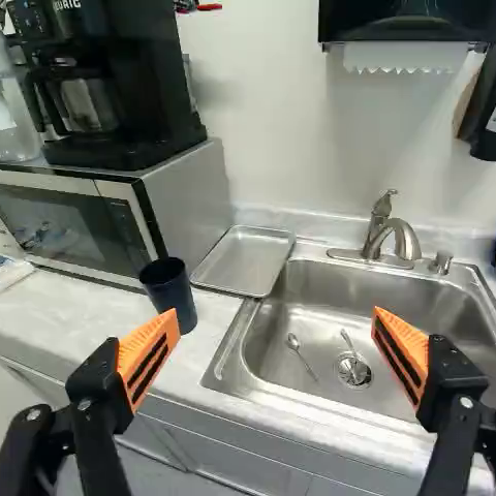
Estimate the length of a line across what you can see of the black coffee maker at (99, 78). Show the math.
Real span ≈ 31.9 cm
Edge pixels: (25, 97), (182, 57)
Span in the image = sqrt((182 - 25)^2 + (97 - 57)^2) = 162 px
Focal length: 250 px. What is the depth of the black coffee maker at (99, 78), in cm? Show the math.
Depth = focal length * real span / span in the image = 250 * 31.9 / 162 = 49.2 cm
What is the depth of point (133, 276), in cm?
61.9
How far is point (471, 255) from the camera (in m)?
0.754
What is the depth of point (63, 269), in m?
0.703
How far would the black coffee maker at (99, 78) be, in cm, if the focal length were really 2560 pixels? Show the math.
Depth = focal length * real span / span in the image = 2560 * 31.9 / 162 = 504.1 cm
